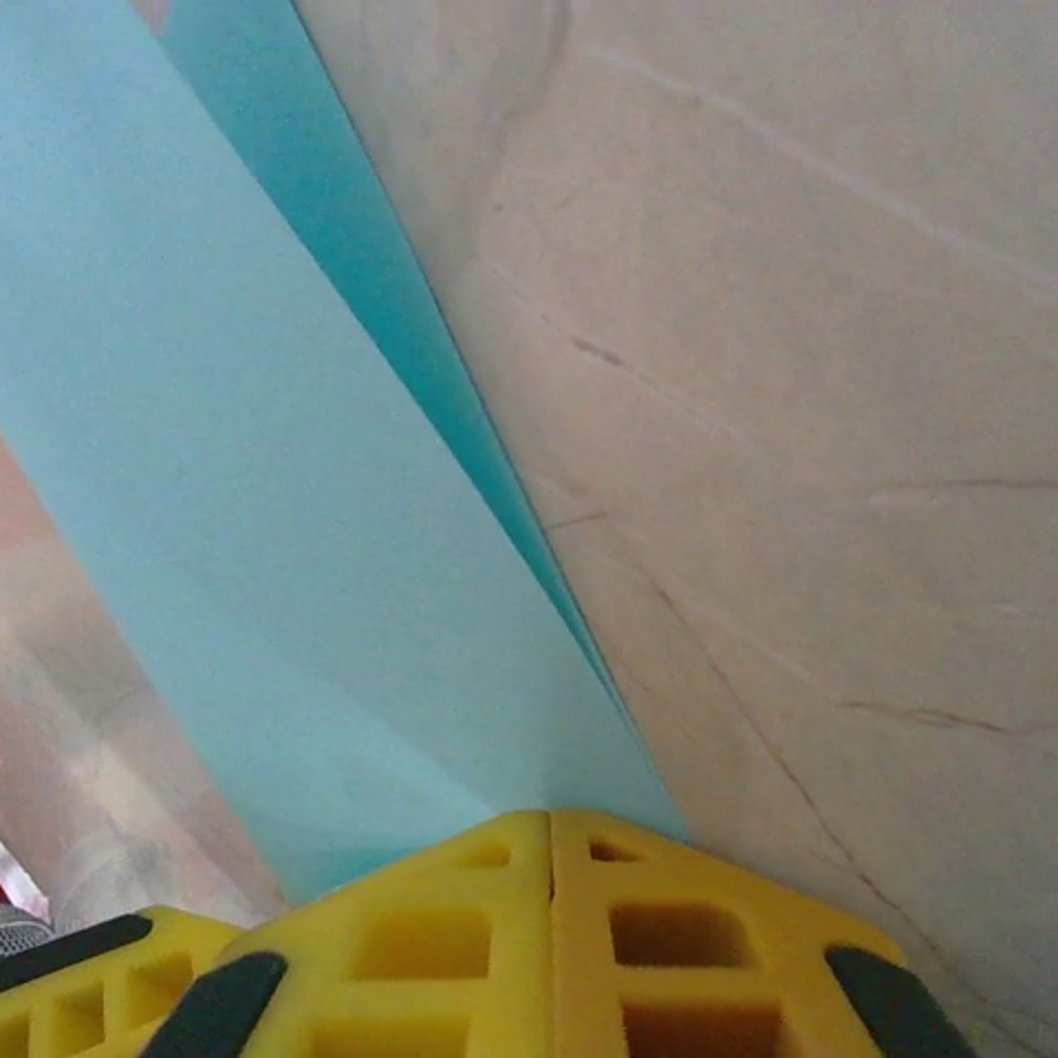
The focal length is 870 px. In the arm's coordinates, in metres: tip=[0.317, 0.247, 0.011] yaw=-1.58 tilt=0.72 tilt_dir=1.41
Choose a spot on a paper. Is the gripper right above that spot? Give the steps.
Paper: pixel (375, 677)
Going straight down, the gripper lands at: (565, 848)
Gap right in the image ≈ -0.027 m
Gap up in the image ≈ 0.013 m
Image right, in the arm's axes = (cos(yaw), sin(yaw)) = (cos(-1.58), sin(-1.58)) = (-0.009, -1.000)
Image up, in the arm's axes = (-sin(yaw), cos(yaw)) = (1.000, -0.009)
Move = gap right * image right + gap up * image up = -0.027 * (-0.009, -1.000) + 0.013 * (1.000, -0.009) = (0.013, 0.027) m
Target = tip + move = (0.317, 0.247) + (0.013, 0.027) = (0.330, 0.274) m
Distance to move = sqrt(0.013^2 + 0.027^2) = 0.030 m
Lined up (within 0.02 m)? 0.030 >= 0.02, so no
